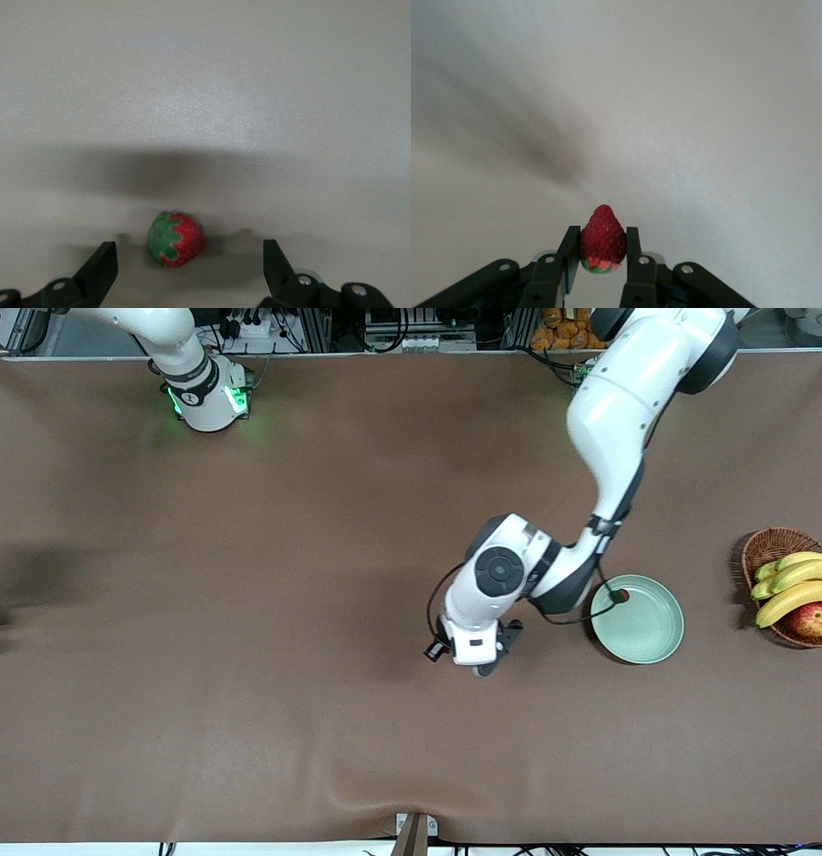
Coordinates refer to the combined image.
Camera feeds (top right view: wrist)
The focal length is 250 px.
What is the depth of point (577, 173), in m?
0.23
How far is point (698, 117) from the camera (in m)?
0.23
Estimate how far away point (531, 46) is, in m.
0.20
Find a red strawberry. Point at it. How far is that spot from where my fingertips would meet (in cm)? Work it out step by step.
Where the fingertips would meet: at (602, 250), depth ≈ 16.4 cm
Red strawberry: at (602, 240), depth ≈ 13.9 cm
Ahead = object depth - fingertip depth = 13.9 - 16.4 = -2.5 cm
Right of the fingertips ≈ 0.1 cm
Down from the fingertips ≈ -1.5 cm
Straight-line distance = √(ahead² + right² + down²) = √((-2.5)² + 0.1² + (-1.5)²) = 2.9 cm
